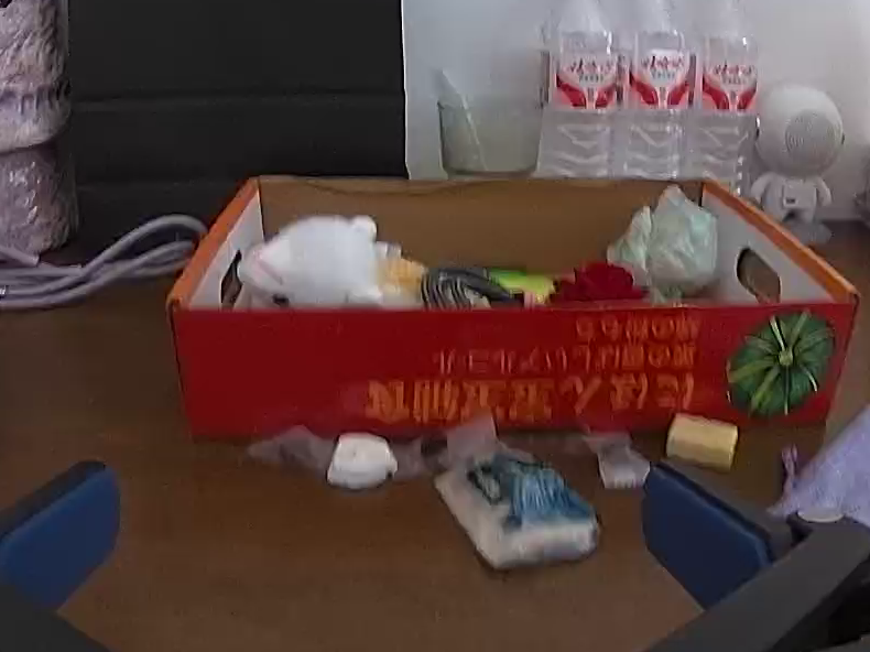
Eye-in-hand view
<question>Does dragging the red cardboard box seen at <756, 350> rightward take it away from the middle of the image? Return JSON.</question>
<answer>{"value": "yes"}</answer>
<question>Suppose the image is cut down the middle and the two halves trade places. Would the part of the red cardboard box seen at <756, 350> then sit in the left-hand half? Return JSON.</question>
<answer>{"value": "yes"}</answer>
